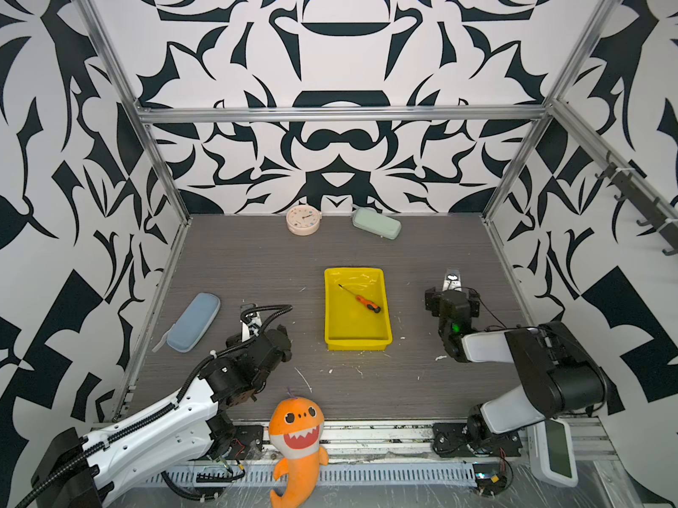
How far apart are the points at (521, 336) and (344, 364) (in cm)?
48.6
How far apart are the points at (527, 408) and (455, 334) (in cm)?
23.3
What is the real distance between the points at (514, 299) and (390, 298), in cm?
41.8
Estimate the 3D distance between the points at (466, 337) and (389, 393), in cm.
27.5
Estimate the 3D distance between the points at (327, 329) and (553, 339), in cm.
50.2
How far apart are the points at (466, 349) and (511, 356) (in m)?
0.165
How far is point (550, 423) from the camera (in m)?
0.742
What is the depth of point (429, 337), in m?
0.925
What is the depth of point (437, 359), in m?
0.882
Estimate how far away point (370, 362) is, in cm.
87.9
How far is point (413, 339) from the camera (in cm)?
92.6
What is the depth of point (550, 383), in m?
0.453
